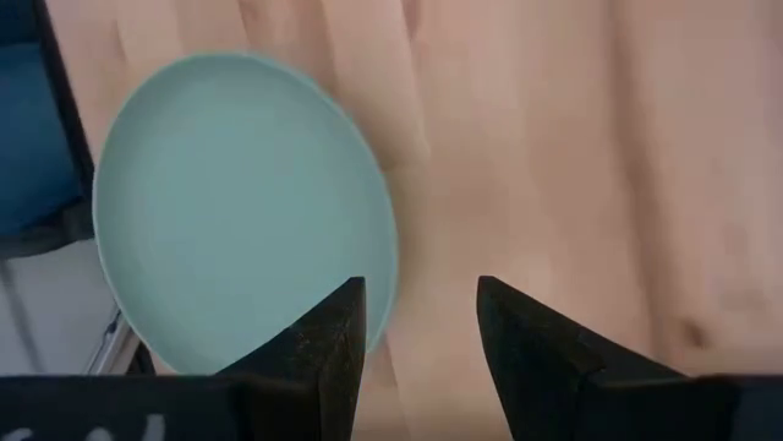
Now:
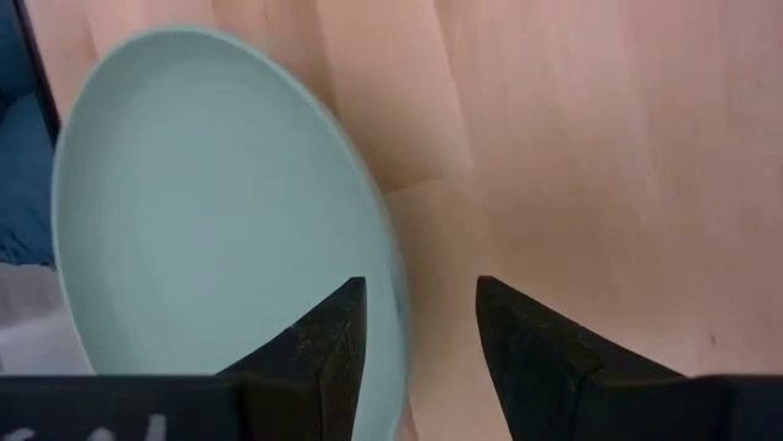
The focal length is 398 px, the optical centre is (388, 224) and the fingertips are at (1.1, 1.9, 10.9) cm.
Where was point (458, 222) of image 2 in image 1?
[421, 199]
